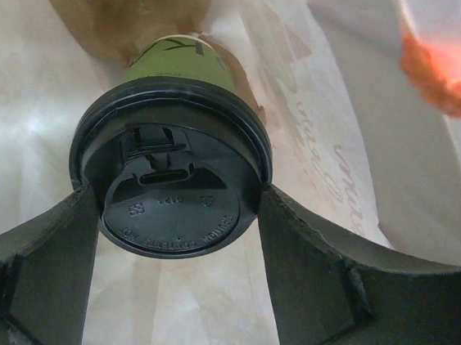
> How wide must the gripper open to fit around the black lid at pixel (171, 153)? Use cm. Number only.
8
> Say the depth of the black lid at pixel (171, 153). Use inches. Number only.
5
